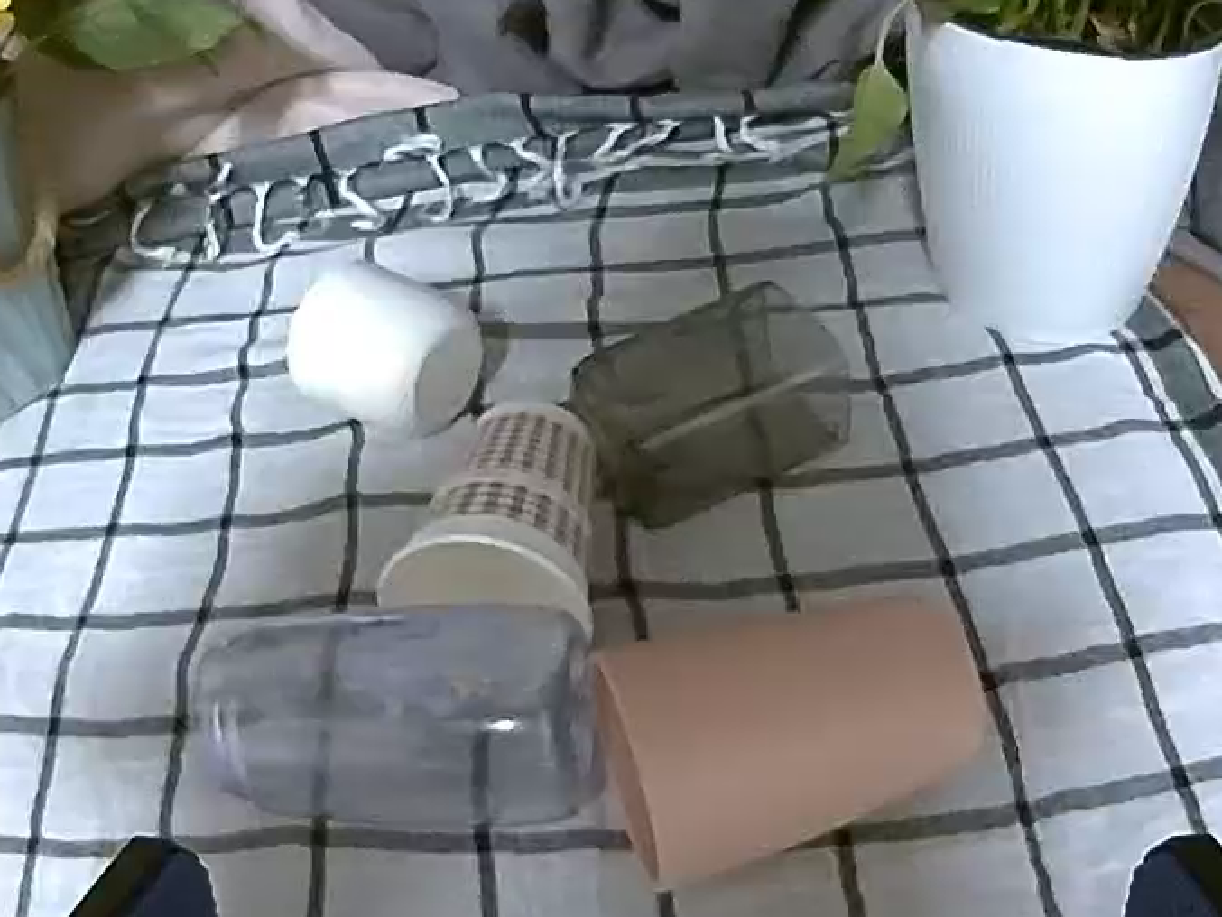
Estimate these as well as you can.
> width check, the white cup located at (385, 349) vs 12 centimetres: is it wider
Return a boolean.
False
